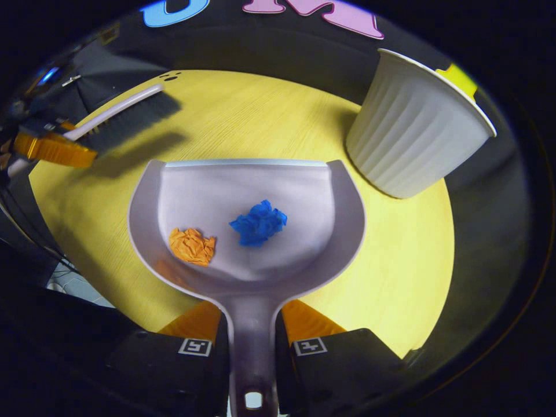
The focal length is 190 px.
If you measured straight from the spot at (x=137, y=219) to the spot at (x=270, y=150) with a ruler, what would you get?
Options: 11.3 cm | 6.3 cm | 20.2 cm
20.2 cm
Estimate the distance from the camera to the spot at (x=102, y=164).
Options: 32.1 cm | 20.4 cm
20.4 cm
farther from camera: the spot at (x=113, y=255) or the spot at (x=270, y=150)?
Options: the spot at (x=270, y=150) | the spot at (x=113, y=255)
the spot at (x=270, y=150)
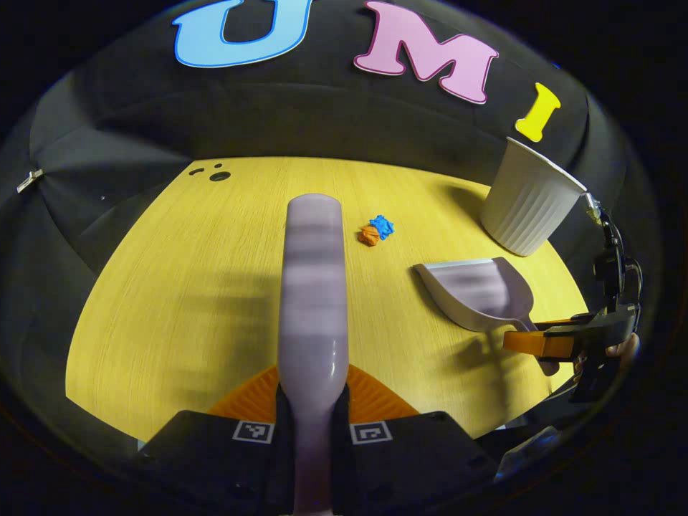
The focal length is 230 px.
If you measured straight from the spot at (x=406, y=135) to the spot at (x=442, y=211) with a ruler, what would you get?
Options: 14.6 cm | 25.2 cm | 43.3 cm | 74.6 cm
25.2 cm
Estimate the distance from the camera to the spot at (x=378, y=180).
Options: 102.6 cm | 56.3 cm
56.3 cm
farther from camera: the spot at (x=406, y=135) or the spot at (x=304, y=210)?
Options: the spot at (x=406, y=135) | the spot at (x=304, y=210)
the spot at (x=406, y=135)
